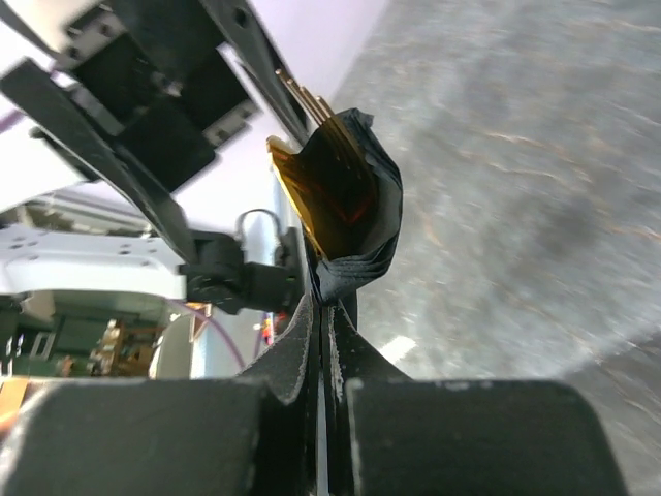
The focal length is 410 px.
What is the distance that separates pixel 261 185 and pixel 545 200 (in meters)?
0.634

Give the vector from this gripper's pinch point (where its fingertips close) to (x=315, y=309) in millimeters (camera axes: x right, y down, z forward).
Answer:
(-2, -2, -22)

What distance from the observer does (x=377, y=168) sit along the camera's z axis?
11.6cm

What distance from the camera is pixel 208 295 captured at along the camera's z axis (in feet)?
1.541

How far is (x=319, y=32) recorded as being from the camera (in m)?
0.603

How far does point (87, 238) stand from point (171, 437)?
49.4cm

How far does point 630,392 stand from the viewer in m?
0.191

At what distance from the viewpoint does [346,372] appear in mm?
79

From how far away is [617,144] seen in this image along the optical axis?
0.733 ft

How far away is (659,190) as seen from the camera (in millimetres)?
200

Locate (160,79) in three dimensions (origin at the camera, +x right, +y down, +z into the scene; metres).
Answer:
(-0.095, -0.096, 0.226)

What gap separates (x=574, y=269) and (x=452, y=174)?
136 mm

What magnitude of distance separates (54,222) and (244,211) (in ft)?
1.160

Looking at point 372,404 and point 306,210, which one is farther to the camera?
point 306,210

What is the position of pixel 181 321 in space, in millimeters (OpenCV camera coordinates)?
(-528, 262, 1444)

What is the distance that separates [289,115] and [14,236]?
390 mm

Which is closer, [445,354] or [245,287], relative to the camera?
[445,354]

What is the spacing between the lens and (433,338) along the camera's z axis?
0.312 meters

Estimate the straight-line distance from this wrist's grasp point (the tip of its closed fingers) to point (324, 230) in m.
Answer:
0.039

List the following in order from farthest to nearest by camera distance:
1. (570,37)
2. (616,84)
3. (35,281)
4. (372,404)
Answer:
1. (35,281)
2. (570,37)
3. (616,84)
4. (372,404)

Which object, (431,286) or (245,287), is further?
(245,287)

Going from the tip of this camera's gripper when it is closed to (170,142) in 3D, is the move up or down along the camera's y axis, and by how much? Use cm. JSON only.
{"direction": "up", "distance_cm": 8.4}

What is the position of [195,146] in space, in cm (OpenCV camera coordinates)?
(-8.1, -6.3, 24.6)

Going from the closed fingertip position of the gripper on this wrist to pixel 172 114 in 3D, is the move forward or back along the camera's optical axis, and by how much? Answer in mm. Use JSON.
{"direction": "forward", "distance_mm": 83}

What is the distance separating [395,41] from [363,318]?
32.7cm

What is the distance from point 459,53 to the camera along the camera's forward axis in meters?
0.366

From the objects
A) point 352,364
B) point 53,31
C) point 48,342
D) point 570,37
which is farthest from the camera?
point 48,342
